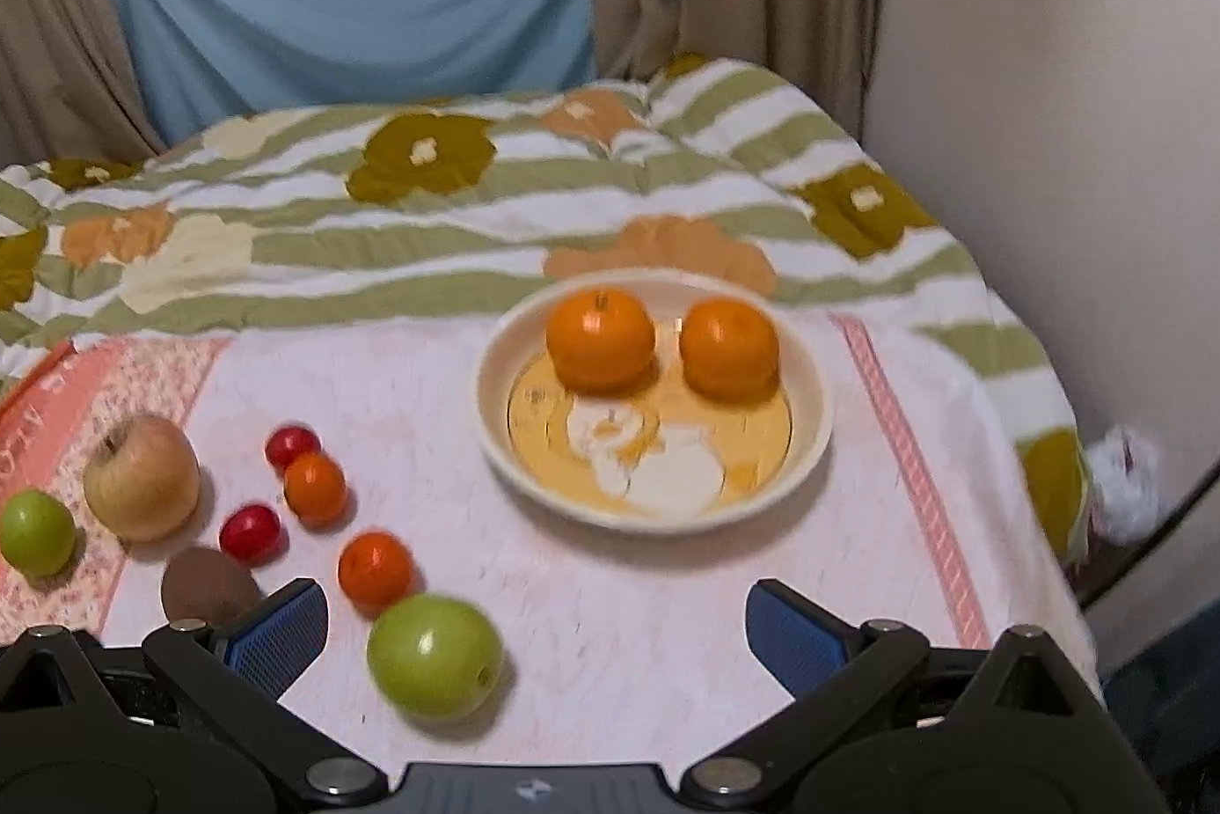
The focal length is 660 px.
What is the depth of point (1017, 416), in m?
0.55
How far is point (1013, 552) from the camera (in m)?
0.26
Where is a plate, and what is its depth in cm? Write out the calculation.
Position in the image: (651, 462)
Edge pixels: (476, 403), (831, 403)
Size in the image = 831 - 476 = 355 px
Actual size ≈ 19.1 cm
Distance from the camera = focal length × actual size / size in the image = 660 × 19.1 / 355 = 35.5 cm
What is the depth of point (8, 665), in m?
0.07
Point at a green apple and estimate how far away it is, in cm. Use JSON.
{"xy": [431, 652], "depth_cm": 23.7}
